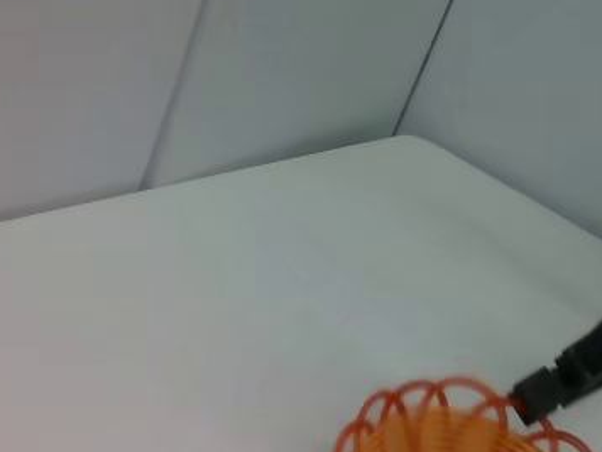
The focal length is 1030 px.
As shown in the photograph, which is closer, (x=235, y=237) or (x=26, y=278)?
(x=26, y=278)

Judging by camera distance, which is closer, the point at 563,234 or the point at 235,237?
the point at 235,237

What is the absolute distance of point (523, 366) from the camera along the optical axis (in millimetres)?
646

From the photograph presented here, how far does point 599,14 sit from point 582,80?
2.36 inches

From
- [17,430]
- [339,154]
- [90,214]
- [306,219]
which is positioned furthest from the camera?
[339,154]

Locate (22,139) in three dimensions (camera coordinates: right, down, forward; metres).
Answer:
(-0.149, -0.047, 0.562)

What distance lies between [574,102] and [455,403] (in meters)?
0.42

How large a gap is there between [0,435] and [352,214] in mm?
377

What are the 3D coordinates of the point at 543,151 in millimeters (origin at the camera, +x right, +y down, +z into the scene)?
(223, -68, 937)

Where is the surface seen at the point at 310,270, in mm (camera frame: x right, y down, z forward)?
(6, 28, 663)

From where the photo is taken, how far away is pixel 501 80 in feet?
3.10

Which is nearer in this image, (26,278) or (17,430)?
(17,430)

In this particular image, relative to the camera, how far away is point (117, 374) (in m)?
0.50

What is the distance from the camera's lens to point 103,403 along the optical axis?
47.7 centimetres

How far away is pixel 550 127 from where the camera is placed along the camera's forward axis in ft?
3.05

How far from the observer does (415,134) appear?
3.283 ft

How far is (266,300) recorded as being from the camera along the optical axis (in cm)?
60.8

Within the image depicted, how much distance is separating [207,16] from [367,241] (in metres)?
0.20

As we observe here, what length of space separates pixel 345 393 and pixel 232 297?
0.304 ft

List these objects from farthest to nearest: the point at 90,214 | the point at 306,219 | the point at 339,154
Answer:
the point at 339,154 > the point at 306,219 > the point at 90,214

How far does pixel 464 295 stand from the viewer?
70.9cm

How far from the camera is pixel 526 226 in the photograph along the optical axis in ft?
2.87

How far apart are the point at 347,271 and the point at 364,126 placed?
282 mm
